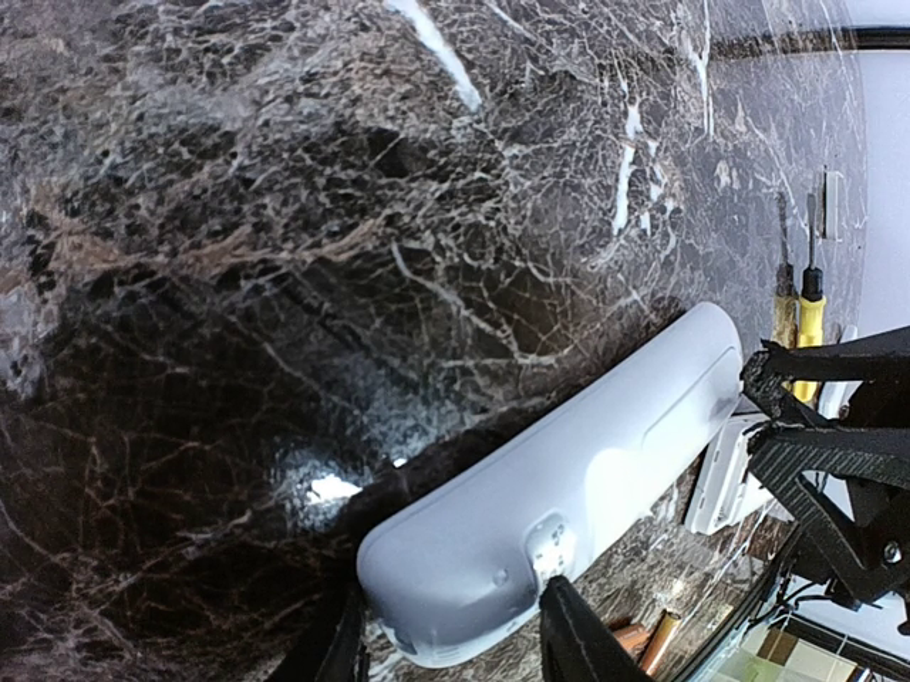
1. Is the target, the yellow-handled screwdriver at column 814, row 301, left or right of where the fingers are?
Right!
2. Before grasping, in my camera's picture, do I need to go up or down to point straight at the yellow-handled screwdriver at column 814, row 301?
In the picture, up.
